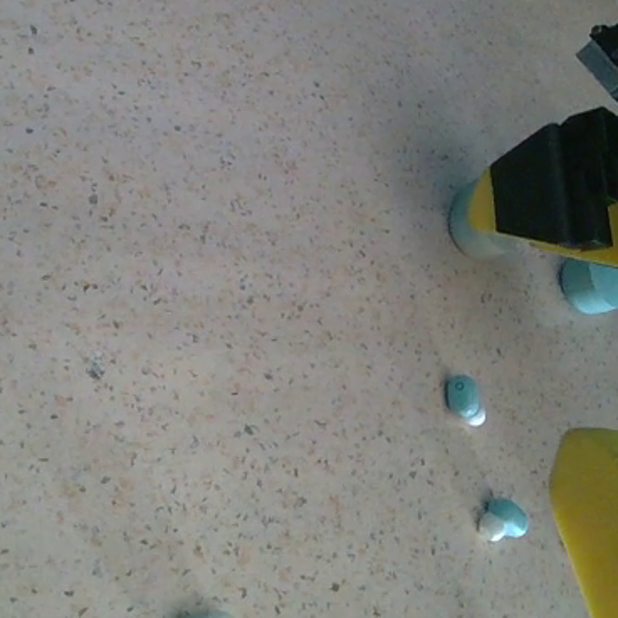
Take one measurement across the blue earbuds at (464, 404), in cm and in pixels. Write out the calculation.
True size ~ 2.4 cm
Endpoints: (464, 375), (464, 422)
Size in the image = 422 - 375 = 47 px
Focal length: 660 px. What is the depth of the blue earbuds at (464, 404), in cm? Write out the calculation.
Distance from the camera = focal length * true size / size in the image = 660 * 2.4 / 47 = 33.7 cm
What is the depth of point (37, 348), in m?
0.244
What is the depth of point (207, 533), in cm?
25.2
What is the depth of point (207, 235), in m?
0.305
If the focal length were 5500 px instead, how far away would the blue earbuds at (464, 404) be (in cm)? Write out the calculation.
Distance from the camera = focal length * true size / size in the image = 5500 * 2.4 / 47 = 280.9 cm
